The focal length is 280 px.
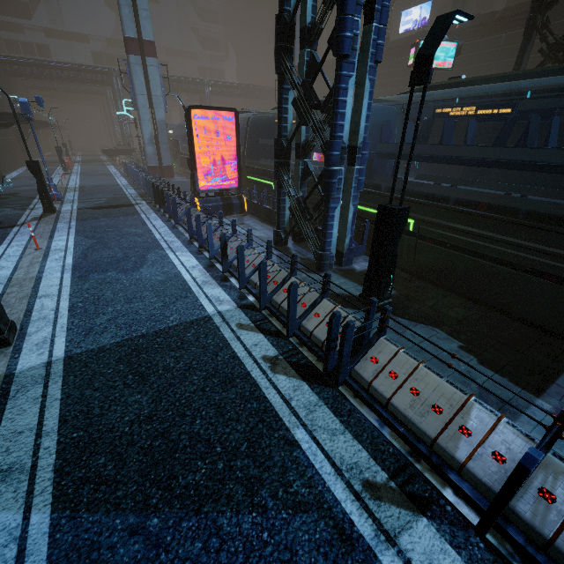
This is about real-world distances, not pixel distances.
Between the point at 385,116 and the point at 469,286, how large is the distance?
6.86m

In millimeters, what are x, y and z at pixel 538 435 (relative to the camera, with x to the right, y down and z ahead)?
(3690, 2209, 4051)

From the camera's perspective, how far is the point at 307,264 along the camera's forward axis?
933cm

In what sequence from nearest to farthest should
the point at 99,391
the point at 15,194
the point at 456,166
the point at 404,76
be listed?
the point at 99,391, the point at 15,194, the point at 456,166, the point at 404,76

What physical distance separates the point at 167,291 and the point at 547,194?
34.7ft

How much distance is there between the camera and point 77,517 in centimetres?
308

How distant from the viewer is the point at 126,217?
46.4 feet

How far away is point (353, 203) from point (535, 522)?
7161 mm

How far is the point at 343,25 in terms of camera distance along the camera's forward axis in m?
6.02

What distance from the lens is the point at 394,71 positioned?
3275 cm

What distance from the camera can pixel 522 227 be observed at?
629 cm

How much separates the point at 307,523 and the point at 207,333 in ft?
12.4

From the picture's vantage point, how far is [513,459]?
318 cm

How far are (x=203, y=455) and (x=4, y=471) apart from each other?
2.40 meters

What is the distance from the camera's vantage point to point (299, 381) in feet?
16.0

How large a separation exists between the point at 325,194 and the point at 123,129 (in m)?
49.9

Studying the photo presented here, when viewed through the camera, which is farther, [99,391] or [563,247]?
[563,247]

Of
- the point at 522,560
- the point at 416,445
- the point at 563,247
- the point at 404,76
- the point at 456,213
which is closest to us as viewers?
the point at 522,560

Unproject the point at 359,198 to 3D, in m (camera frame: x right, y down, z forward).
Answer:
(2.77, -2.96, 10.03)

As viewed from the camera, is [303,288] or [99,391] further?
[303,288]

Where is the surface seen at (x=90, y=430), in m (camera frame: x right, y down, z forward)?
(-2.71, 2.10, 3.98)

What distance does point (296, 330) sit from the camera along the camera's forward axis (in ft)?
19.2

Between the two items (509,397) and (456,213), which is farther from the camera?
(456,213)
